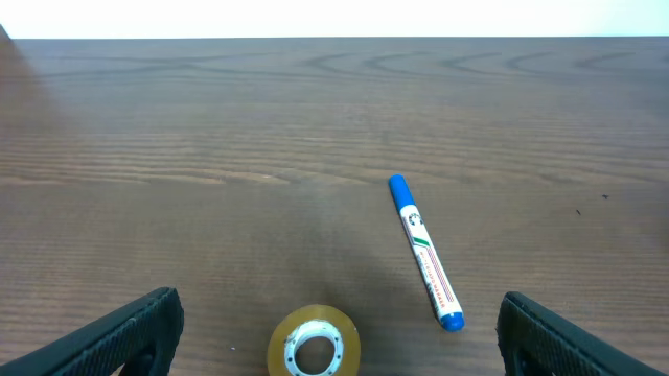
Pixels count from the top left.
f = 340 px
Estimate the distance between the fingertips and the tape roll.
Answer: 13.1 cm
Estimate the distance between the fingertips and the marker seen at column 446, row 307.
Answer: 15.5 cm
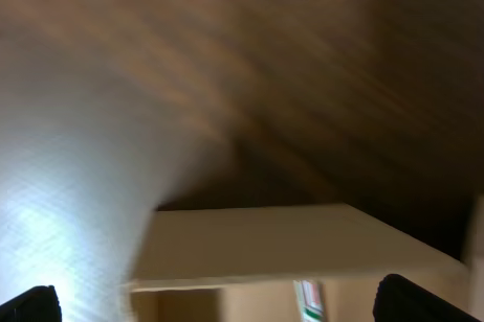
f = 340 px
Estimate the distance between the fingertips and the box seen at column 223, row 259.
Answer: 5.1 cm
